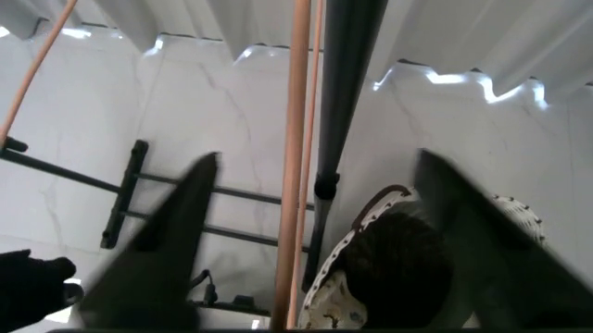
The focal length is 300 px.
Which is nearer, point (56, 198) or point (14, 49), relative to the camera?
point (56, 198)

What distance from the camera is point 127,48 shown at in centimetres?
127.0

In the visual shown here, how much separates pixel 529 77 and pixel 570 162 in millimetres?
345

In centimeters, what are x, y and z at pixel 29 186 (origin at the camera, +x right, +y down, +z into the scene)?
(-101.2, 7.4, 112.9)

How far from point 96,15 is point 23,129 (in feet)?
1.811

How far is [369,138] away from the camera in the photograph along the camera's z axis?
112.4cm

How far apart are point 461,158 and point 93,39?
1.591 m

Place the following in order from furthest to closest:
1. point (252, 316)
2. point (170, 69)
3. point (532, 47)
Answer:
point (170, 69) → point (532, 47) → point (252, 316)

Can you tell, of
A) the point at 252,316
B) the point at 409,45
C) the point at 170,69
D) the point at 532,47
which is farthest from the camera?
the point at 170,69

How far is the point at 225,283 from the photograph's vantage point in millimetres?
1013

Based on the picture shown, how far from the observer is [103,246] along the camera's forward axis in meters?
1.037

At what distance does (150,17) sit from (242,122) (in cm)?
55.9

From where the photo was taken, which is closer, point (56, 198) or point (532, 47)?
point (532, 47)

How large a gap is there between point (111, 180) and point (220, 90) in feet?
1.773

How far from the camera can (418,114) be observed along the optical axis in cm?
113.7

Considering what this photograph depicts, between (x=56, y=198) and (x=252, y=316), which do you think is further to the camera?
(x=56, y=198)

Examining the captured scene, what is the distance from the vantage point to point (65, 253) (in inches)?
41.69

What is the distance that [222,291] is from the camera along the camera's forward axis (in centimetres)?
100.7

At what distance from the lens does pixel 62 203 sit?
3.634 feet

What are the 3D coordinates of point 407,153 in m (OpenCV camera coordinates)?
(0.413, -0.051, 1.101)

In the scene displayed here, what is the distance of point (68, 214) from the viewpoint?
43.13 inches

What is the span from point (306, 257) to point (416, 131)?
614mm

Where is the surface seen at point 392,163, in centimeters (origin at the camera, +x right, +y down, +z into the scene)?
(35.6, -1.4, 109.5)
